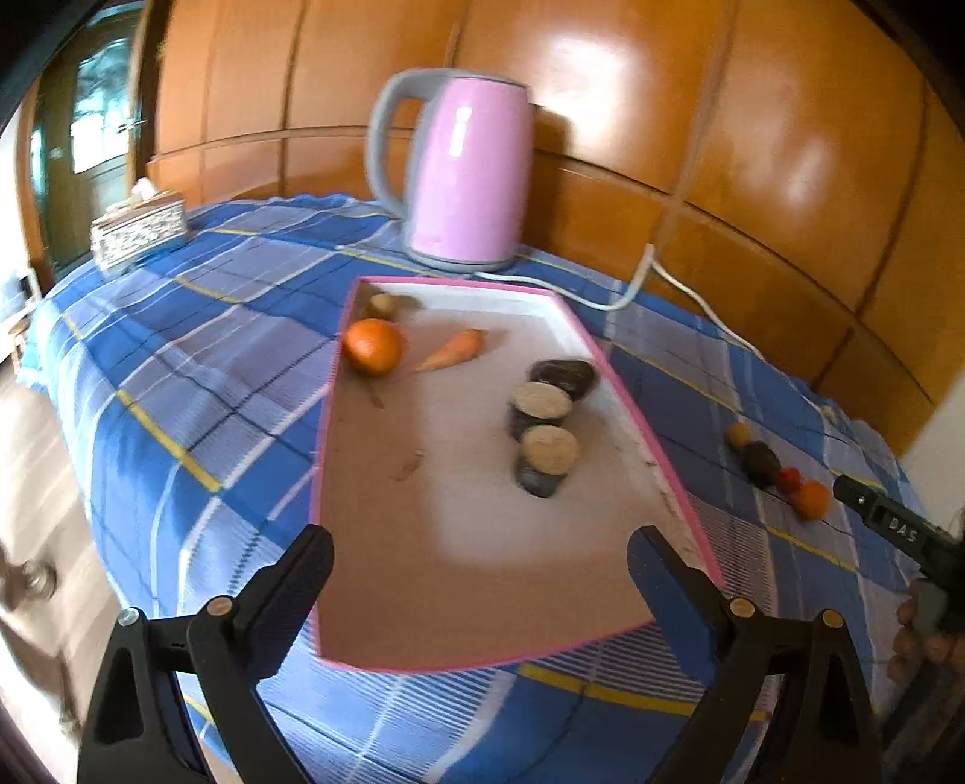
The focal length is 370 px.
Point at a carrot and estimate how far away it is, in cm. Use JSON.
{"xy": [451, 357], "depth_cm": 26.3}
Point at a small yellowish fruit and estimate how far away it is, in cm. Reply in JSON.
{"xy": [382, 304], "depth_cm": 28.3}
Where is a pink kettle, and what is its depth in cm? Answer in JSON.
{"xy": [468, 175], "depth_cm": 32.8}
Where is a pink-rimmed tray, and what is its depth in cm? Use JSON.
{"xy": [634, 416], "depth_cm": 22.6}
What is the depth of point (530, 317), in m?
0.34
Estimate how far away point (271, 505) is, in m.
0.16
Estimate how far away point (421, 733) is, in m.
0.12
